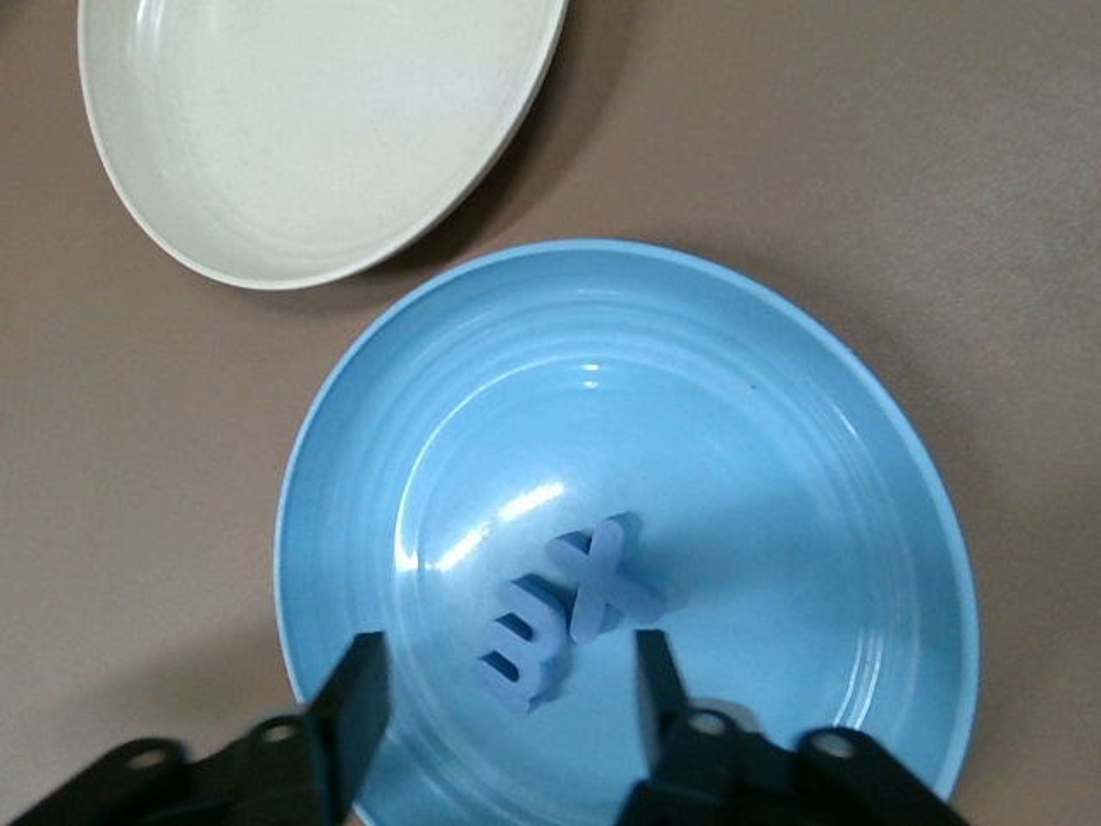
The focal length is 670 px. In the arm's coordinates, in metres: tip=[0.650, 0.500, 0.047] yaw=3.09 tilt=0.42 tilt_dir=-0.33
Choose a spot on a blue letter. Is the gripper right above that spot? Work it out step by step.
Blue letter: pixel (525, 646)
Spot straight below the gripper: (559, 620)
Error right in the picture ≈ -0.012 m
Error up in the picture ≈ -0.009 m
Picture right, in the arm's axes = (cos(yaw), sin(yaw)) = (cos(3.09), sin(3.09)) = (-0.999, 0.052)
Picture up, in the arm's axes = (-sin(yaw), cos(yaw)) = (-0.052, -0.999)
Move = error right × picture right + error up × picture up = -0.012 × (-0.999, 0.052) + (-0.009) × (-0.052, -0.999) = (0.012, 0.008) m
Target = tip + move = (0.650, 0.500) + (0.012, 0.008) = (0.662, 0.508) m
Length of the move = √(0.012² + 0.008²) = 0.014 m
Lined up (within 0.02 m)? 0.014 < 0.02, so yes
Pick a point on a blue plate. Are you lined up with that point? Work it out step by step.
Blue plate: pixel (759, 431)
Spot straight below the gripper: (559, 620)
Error right in the picture ≈ 0.056 m
Error up in the picture ≈ 0.055 m
Picture right, in the arm's axes = (cos(yaw), sin(yaw)) = (cos(3.09), sin(3.09)) = (-0.999, 0.052)
Picture up, in the arm's axes = (-sin(yaw), cos(yaw)) = (-0.052, -0.999)
Move = error right × picture right + error up × picture up = 0.056 × (-0.999, 0.052) + 0.055 × (-0.052, -0.999) = (-0.059, -0.052) m
Target = tip + move = (0.650, 0.500) + (-0.059, -0.052) = (0.591, 0.448) m
Length of the move = √((-0.059)² + (-0.052)²) = 0.079 m
Lined up (within 0.02 m)? 0.079 ≥ 0.02, so no
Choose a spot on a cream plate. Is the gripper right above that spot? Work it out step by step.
Cream plate: pixel (310, 123)
Spot straight below the gripper: (559, 620)
Error right in the picture ≈ -0.092 m
Error up in the picture ≈ 0.163 m
Picture right, in the arm's axes = (cos(yaw), sin(yaw)) = (cos(3.09), sin(3.09)) = (-0.999, 0.052)
Picture up, in the arm's axes = (-sin(yaw), cos(yaw)) = (-0.052, -0.999)
Move = error right × picture right + error up × picture up = -0.092 × (-0.999, 0.052) + 0.163 × (-0.052, -0.999) = (0.083, -0.168) m
Target = tip + move = (0.650, 0.500) + (0.083, -0.168) = (0.733, 0.332) m
Length of the move = √(0.083² + (-0.168)²) = 0.187 m
Lined up (within 0.02 m)? 0.187 ≥ 0.02, so no
